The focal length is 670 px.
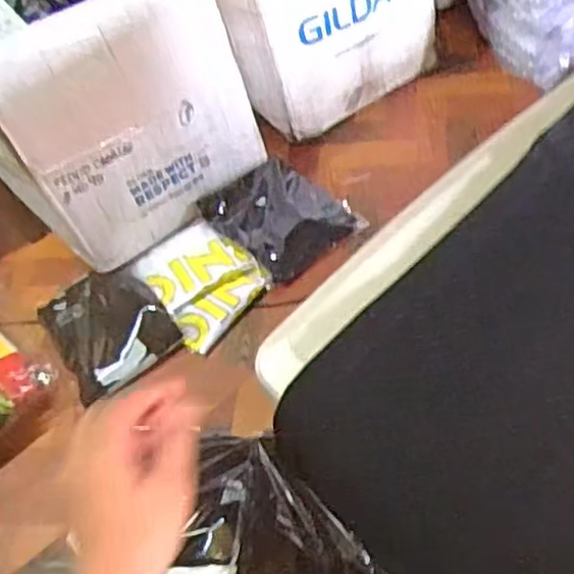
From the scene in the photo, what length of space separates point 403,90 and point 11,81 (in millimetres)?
856

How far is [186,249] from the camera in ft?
4.624

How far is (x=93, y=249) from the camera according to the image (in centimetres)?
136.2

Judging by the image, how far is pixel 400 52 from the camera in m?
1.547

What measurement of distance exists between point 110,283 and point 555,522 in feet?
3.639

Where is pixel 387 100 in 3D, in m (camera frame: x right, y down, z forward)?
(0.251, -0.426, 1.626)

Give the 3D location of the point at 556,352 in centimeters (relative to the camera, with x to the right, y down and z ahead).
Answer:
(20.6, 4.9, 47.8)

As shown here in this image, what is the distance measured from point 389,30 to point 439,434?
1196 millimetres

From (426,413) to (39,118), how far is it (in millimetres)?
906

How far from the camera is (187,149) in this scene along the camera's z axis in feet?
4.464

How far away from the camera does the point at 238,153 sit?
1.436 meters

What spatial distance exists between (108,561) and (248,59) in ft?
3.926

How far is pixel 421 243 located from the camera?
0.510m

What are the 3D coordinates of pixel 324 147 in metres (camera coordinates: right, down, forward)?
(0.099, -0.297, 1.546)

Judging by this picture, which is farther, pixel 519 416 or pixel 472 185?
pixel 472 185

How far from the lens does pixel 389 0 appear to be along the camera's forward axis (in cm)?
144.2

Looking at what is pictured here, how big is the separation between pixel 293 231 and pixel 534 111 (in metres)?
0.835

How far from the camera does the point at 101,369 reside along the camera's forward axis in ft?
4.299

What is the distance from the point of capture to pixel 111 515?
388 millimetres
